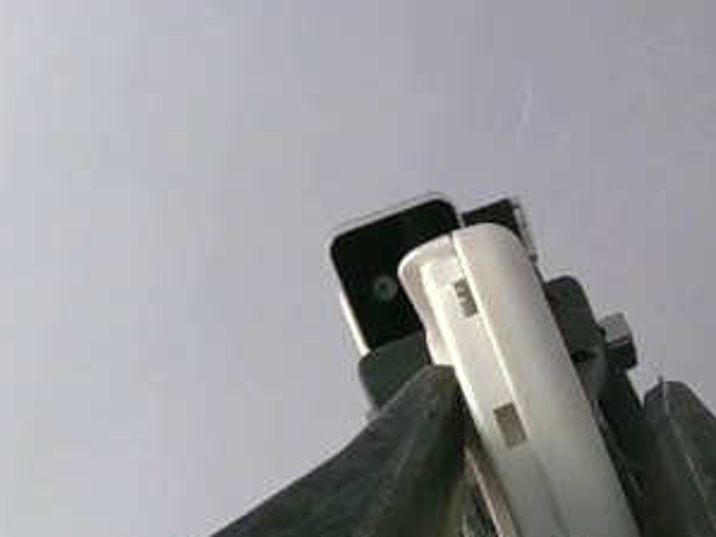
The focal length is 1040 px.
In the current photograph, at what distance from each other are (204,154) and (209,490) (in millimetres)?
223

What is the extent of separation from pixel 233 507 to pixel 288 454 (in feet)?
0.16

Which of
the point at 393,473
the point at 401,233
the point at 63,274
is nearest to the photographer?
the point at 393,473

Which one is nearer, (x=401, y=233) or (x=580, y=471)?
(x=580, y=471)

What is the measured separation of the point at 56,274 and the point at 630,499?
649 mm

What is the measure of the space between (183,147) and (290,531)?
66.0 cm

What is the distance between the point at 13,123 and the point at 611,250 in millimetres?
408

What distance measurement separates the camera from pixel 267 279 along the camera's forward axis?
723 mm

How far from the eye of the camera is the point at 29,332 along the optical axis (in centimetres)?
72.3

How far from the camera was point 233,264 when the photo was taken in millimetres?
725

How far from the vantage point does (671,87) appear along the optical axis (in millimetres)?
732

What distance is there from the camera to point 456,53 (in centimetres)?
73.9

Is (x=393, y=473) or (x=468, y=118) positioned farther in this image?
(x=468, y=118)

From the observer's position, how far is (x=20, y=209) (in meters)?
0.73

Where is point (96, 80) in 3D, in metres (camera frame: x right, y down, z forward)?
(-0.168, -0.125, 0.742)

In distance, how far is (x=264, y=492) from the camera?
27.87 inches

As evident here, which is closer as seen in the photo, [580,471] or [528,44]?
[580,471]

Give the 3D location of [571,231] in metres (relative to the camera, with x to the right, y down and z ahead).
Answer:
(0.151, -0.026, 0.722)

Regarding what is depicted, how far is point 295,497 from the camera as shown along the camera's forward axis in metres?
0.10

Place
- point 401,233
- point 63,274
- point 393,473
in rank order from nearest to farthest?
point 393,473
point 401,233
point 63,274

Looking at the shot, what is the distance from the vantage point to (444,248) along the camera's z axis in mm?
126

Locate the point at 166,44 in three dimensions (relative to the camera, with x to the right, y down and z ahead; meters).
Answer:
(-0.124, -0.151, 0.744)

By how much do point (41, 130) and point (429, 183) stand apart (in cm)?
25.6
